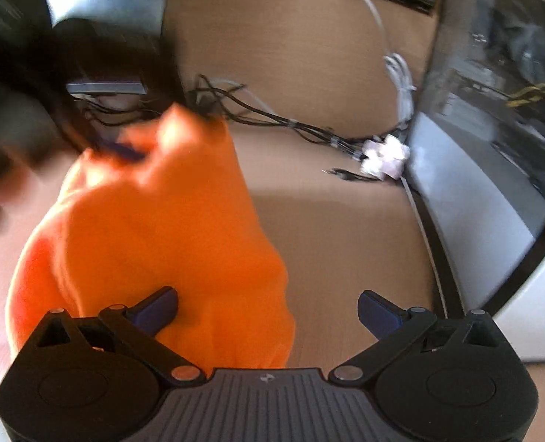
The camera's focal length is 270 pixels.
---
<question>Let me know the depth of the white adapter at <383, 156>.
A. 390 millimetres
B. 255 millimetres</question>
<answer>A</answer>
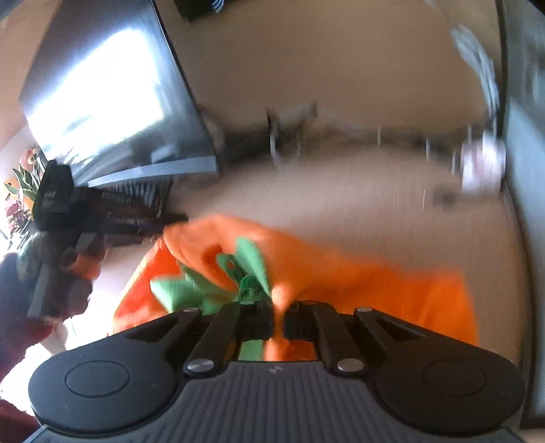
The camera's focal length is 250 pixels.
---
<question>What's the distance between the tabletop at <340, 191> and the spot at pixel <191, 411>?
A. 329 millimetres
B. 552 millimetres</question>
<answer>A</answer>
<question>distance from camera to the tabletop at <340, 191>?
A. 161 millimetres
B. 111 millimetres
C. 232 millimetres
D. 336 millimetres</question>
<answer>D</answer>
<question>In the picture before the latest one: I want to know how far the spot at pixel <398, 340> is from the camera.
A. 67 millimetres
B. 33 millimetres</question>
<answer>A</answer>
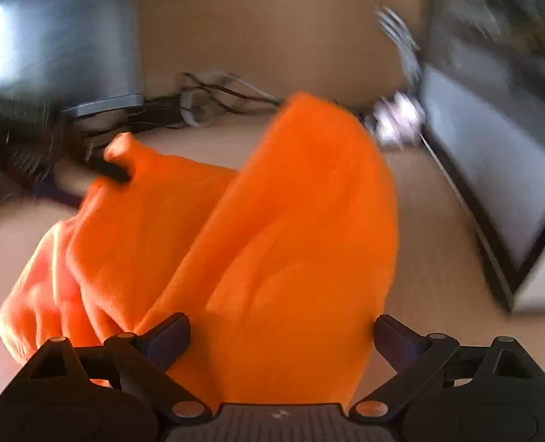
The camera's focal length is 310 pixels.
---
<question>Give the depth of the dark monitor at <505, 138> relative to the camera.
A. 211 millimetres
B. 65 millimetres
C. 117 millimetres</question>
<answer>A</answer>
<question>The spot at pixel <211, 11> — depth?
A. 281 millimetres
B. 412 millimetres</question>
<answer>B</answer>
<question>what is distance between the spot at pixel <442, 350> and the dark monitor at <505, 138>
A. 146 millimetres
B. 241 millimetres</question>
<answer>B</answer>
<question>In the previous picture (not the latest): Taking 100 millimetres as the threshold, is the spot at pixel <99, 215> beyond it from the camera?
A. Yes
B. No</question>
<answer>A</answer>
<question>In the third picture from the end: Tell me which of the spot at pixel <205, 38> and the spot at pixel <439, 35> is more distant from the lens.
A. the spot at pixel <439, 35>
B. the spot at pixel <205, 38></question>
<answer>B</answer>
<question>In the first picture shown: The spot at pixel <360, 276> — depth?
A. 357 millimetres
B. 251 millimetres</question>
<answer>B</answer>
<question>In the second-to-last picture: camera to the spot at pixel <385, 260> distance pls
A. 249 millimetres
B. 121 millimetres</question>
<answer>A</answer>
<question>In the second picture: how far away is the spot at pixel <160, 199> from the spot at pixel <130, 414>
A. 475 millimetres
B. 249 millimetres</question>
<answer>A</answer>
